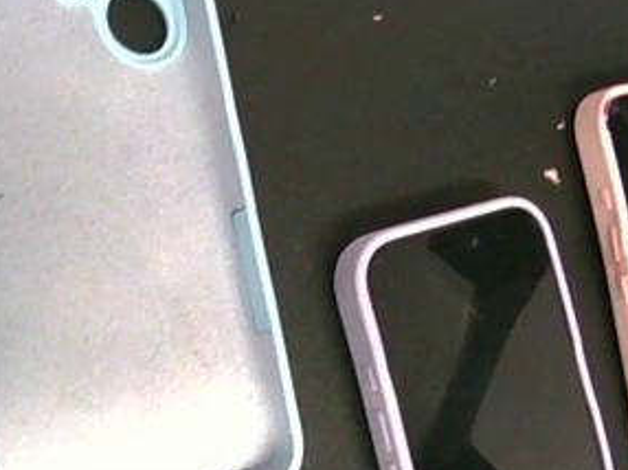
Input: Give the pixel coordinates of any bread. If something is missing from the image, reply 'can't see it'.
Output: can't see it
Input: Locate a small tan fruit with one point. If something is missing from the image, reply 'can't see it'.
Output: can't see it
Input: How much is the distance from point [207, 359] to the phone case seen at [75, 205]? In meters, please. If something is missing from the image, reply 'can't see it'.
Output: 0.047 m
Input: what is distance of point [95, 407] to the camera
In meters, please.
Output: 0.185 m
